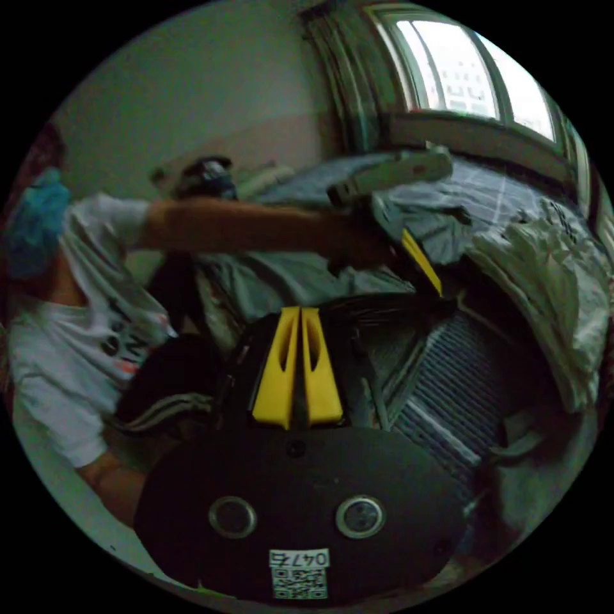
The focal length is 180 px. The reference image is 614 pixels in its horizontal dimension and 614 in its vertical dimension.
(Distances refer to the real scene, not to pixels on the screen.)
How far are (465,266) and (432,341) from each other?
0.753 feet

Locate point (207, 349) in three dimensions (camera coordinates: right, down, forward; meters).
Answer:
(-0.277, 0.104, 0.452)

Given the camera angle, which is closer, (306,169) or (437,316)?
(437,316)

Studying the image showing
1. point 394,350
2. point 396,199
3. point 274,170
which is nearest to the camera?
point 394,350

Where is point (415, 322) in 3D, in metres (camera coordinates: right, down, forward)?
(0.227, 0.020, 0.336)

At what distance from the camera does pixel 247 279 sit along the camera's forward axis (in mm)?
590

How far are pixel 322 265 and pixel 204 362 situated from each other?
0.428 m

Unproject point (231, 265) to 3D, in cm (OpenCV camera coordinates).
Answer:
(-29.7, -18.3, 65.8)

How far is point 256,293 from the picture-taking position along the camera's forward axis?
533 mm

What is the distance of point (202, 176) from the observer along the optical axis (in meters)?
1.042

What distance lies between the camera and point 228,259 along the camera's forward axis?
69.0 centimetres

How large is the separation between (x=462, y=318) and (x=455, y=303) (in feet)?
0.131

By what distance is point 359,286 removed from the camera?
433 millimetres

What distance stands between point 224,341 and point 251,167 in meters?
2.107

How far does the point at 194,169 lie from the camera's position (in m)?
1.015

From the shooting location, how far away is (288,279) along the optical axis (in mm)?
520

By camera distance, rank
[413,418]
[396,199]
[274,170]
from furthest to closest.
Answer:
1. [274,170]
2. [396,199]
3. [413,418]

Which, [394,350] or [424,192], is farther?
[424,192]

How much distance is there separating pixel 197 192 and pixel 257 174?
2.285 ft

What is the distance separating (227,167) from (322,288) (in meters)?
1.638

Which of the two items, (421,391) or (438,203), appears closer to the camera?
(421,391)

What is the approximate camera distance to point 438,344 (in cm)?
29.4

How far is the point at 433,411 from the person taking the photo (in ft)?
0.746
